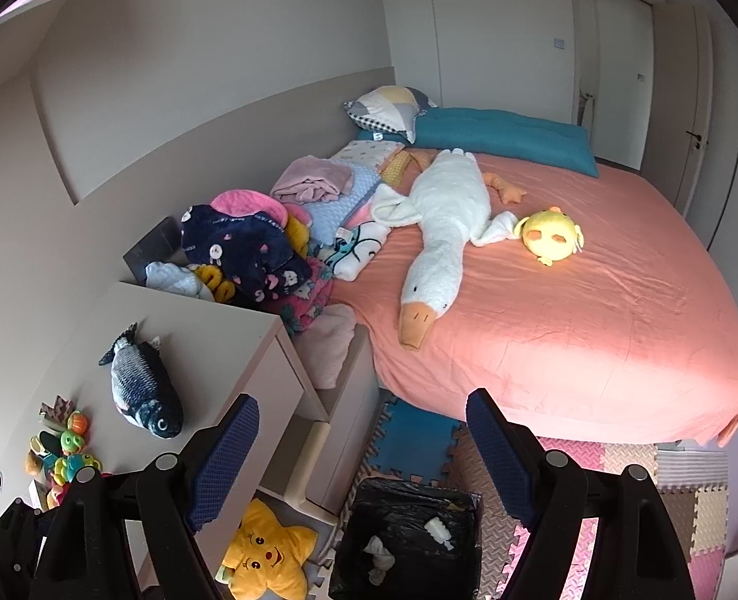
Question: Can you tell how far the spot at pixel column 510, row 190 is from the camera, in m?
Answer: 1.094 m

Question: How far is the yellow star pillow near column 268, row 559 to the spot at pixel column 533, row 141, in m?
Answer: 2.131 m

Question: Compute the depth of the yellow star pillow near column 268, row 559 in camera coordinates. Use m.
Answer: 0.631 m

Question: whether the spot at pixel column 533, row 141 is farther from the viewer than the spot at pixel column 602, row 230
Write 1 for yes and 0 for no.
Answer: 1

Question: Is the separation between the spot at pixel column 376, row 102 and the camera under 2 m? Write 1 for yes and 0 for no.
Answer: 1

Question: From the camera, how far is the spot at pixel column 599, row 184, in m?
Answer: 1.250 m

